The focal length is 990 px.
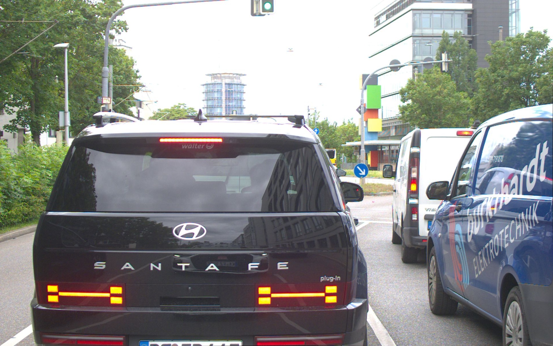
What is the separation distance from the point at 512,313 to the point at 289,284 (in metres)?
2.43

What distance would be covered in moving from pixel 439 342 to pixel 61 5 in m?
41.8

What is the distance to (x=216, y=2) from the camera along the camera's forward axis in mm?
28379

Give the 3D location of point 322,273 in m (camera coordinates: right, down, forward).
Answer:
(0.24, 0.51, 4.88)

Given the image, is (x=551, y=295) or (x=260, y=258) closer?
(x=260, y=258)

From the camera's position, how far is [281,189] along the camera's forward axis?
501 cm

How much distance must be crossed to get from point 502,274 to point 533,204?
868 millimetres

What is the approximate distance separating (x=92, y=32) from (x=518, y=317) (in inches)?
1823

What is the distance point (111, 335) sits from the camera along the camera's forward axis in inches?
190

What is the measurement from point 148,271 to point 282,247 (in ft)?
2.22

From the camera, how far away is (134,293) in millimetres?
4834

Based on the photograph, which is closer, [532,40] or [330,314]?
[330,314]

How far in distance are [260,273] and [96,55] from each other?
194ft

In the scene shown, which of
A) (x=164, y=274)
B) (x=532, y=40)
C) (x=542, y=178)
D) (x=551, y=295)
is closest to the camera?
(x=164, y=274)

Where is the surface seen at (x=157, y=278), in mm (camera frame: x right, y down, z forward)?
(-575, 530, 4852)

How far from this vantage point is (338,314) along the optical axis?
4.97 meters

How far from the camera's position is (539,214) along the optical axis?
19.7 feet

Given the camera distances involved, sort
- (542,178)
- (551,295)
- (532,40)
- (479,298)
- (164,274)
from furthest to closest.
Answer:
(532,40)
(479,298)
(542,178)
(551,295)
(164,274)

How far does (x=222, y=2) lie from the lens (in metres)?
28.2

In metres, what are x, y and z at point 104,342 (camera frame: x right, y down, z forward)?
(-0.84, 0.85, 4.88)

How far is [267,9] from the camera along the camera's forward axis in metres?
28.2

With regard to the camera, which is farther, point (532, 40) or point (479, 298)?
point (532, 40)

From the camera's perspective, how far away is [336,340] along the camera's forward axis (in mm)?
4867
